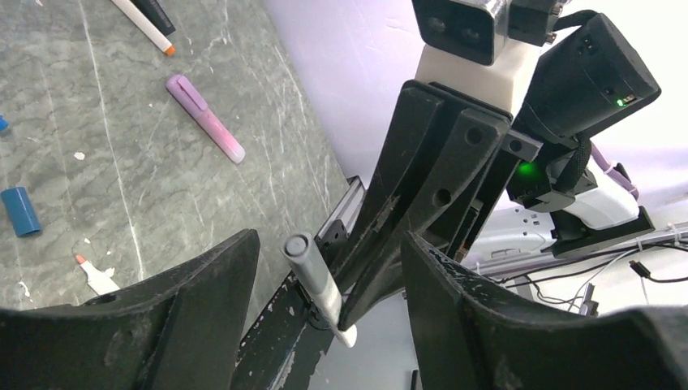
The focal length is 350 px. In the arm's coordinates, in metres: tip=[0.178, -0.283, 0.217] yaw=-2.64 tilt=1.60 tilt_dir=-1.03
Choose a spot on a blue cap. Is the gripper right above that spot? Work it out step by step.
Blue cap: pixel (18, 201)
Where the gripper would land: (62, 329)
Error right in the image ≈ -0.065 m
Error up in the image ≈ 0.058 m
Image right, in the arm's axes = (cos(yaw), sin(yaw)) = (cos(-2.64), sin(-2.64)) = (-0.877, -0.481)
Image up, in the arm's axes = (-sin(yaw), cos(yaw)) = (0.481, -0.877)
Move = error right · image right + error up · image up = -0.065 · (-0.877, -0.481) + 0.058 · (0.481, -0.877) = (0.085, -0.020) m
Goal = tip + move = (0.178, -0.283) + (0.085, -0.020) = (0.263, -0.303) m
Length of the move = √(0.085² + (-0.020)²) = 0.087 m
Lined up (within 0.02 m)? 0.087 ≥ 0.02, so no
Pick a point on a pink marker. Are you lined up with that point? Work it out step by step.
Pink marker: pixel (180, 87)
Where the gripper would land: (62, 329)
Error right in the image ≈ -0.022 m, ignoring height (the point only appears right of the landing spot because of the viewpoint)
Error up in the image ≈ 0.249 m
Image right, in the arm's axes = (cos(yaw), sin(yaw)) = (cos(-2.64), sin(-2.64)) = (-0.877, -0.481)
Image up, in the arm's axes = (-sin(yaw), cos(yaw)) = (0.481, -0.877)
Move = error right · image right + error up · image up = -0.022 · (-0.877, -0.481) + 0.249 · (0.481, -0.877) = (0.139, -0.208) m
Goal = tip + move = (0.178, -0.283) + (0.139, -0.208) = (0.317, -0.491) m
Length of the move = √(0.139² + (-0.208)²) = 0.250 m
Lined up (within 0.02 m)? 0.250 ≥ 0.02, so no
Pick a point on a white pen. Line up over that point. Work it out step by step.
White pen: pixel (156, 38)
Where the gripper would land: (62, 329)
Error right in the image ≈ -0.066 m, ignoring height (the point only appears right of the landing spot because of the viewpoint)
Error up in the image ≈ 0.289 m
Image right, in the arm's axes = (cos(yaw), sin(yaw)) = (cos(-2.64), sin(-2.64)) = (-0.877, -0.481)
Image up, in the arm's axes = (-sin(yaw), cos(yaw)) = (0.481, -0.877)
Move = error right · image right + error up · image up = -0.066 · (-0.877, -0.481) + 0.289 · (0.481, -0.877) = (0.197, -0.222) m
Goal = tip + move = (0.178, -0.283) + (0.197, -0.222) = (0.375, -0.505) m
Length of the move = √(0.197² + (-0.222)²) = 0.297 m
Already lined up (within 0.02 m)? 0.297 ≥ 0.02, so no
